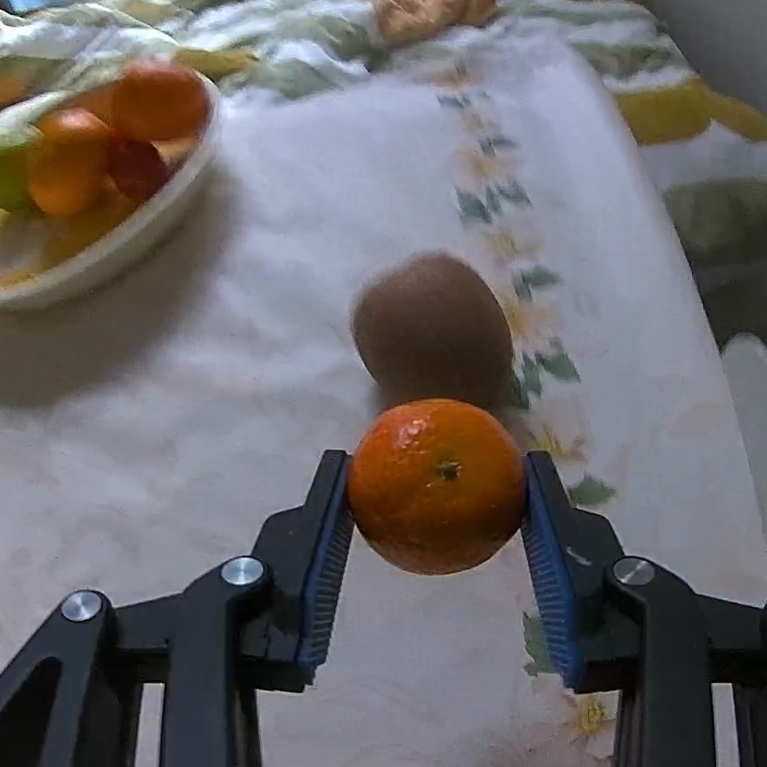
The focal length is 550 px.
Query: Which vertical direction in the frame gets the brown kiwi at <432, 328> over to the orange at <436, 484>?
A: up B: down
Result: B: down
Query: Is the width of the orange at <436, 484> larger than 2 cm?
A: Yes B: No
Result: A: Yes
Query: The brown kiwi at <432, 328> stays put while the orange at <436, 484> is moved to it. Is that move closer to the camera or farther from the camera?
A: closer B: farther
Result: B: farther
